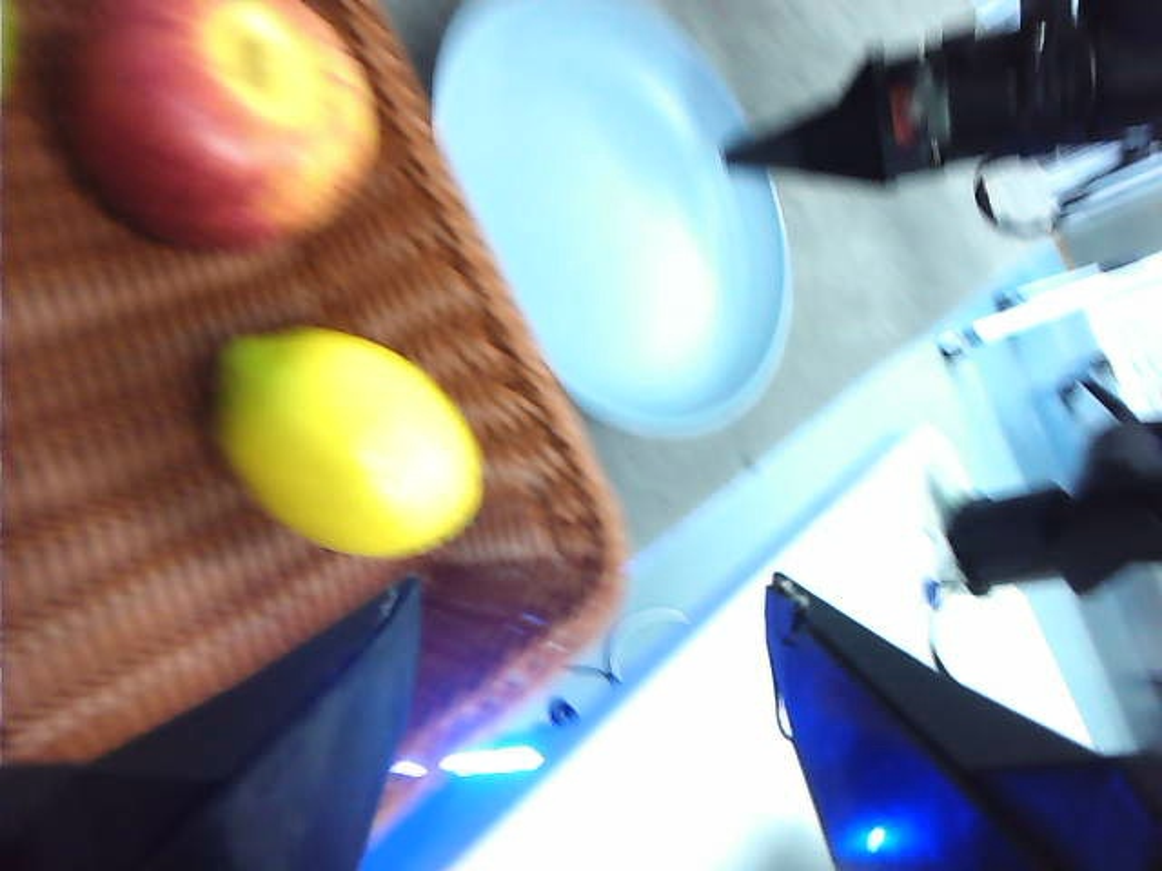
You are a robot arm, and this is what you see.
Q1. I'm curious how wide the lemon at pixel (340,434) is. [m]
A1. 0.070 m.

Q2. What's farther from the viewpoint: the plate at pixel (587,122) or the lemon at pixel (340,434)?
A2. The plate.

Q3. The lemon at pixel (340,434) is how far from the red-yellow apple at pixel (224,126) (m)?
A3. 0.081 m.

